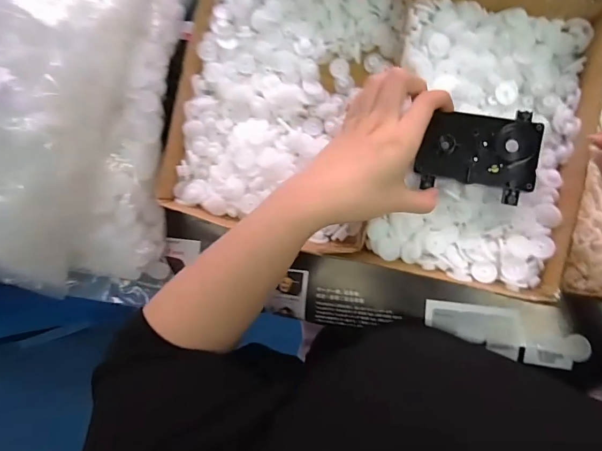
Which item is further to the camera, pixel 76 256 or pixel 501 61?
pixel 76 256

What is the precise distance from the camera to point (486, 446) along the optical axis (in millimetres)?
330

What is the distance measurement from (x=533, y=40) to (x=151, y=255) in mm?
427

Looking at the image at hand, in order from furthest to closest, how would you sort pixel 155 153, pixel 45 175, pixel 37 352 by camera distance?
pixel 37 352 → pixel 155 153 → pixel 45 175

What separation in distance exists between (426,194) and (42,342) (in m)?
1.341

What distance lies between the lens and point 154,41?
1.274 ft

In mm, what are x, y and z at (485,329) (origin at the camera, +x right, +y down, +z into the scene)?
(180, 100, 373)

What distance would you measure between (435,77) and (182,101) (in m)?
0.247

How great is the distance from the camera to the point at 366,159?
0.292m

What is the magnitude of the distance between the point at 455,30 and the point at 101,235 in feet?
1.277

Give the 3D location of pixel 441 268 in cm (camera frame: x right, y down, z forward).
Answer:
(12.9, 3.8, 35.0)

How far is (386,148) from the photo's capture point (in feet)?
0.947

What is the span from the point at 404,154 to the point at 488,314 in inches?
7.69

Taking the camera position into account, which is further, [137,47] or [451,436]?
[137,47]

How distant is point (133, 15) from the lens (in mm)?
365

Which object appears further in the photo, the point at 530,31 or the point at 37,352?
the point at 37,352

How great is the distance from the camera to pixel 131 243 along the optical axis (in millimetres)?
411

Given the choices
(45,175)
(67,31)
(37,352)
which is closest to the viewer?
(67,31)

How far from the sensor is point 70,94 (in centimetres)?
33.5

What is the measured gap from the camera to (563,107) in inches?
13.09

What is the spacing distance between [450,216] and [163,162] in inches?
11.30

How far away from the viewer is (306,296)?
0.414m

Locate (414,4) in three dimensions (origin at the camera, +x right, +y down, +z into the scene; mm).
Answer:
(107, -208, 344)
